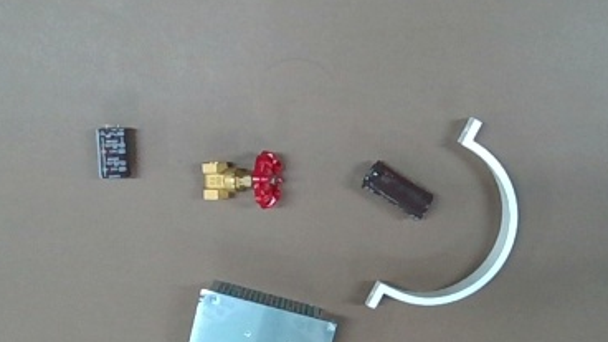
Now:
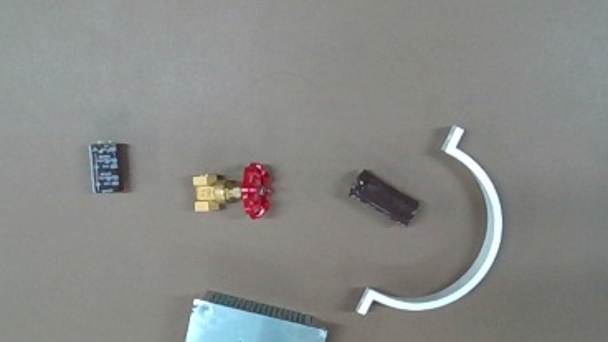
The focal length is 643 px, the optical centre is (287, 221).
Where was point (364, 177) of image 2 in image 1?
[378, 168]
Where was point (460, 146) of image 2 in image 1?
[477, 138]
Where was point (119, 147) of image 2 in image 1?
[127, 132]
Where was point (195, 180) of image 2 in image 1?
[205, 168]
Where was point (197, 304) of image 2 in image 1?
[204, 294]
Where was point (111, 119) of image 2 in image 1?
[119, 103]
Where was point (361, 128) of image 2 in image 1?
[376, 117]
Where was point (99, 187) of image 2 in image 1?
[106, 172]
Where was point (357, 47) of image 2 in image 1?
[375, 33]
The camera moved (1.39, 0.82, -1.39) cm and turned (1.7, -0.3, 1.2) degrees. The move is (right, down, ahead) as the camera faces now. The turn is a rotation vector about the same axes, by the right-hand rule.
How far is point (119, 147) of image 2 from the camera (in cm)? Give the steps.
In image 1: (127, 132)
Lens distortion: small
Without the rotation = (127, 132) rotated by (-1.7, 0.3, -1.2) degrees = (130, 155)
Parallax in x = 130 - 119 = 11 px
Pixels from centre = 130 - 287 = -157 px
Depth = (focal length · move right - pixels from centre · move ahead) / parallax = (643 · 1.39 - (-157) · (-1.39)) / 11 = (893.77 - 218.23) / 11 = 675.54 / 11 = 61.4 cm
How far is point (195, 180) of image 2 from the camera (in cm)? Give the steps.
In image 1: (205, 168)
Lens distortion: small
Without the rotation = (205, 168) rotated by (-1.7, 0.3, -1.2) degrees = (208, 189)
Parallax in x = 208 - 195 = 13 px
Pixels from centre = 208 - 287 = -79 px
Depth = (focal length · move right - pixels from centre · move ahead) / parallax = (643 · 1.39 - (-79) · (-1.39)) / 13 = (893.77 - 109.81) / 13 = 783.96 / 13 = 60.3 cm
